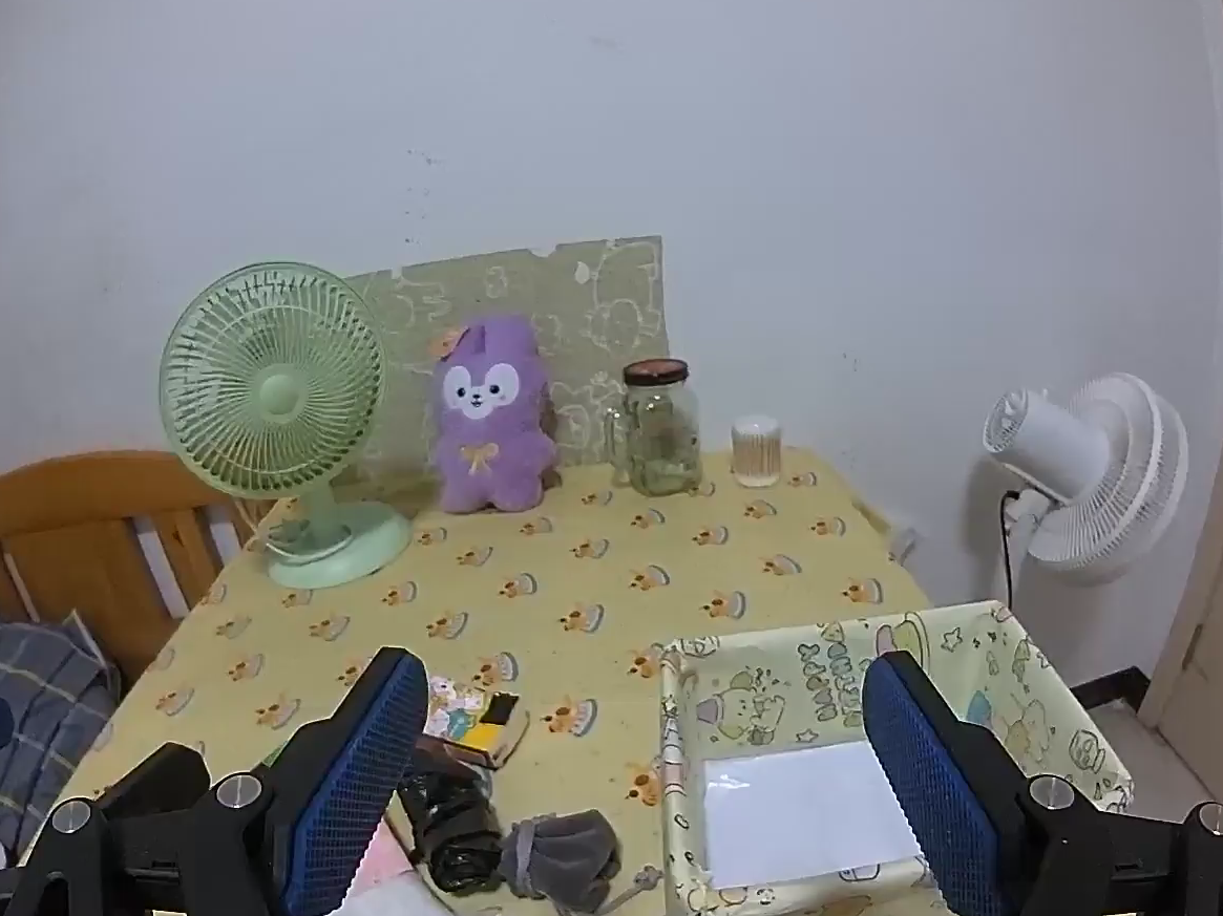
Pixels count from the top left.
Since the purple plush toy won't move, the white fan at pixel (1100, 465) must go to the left in the image to meet it.
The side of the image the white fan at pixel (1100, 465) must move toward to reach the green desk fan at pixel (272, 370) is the left.
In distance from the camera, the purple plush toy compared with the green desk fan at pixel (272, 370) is farther.
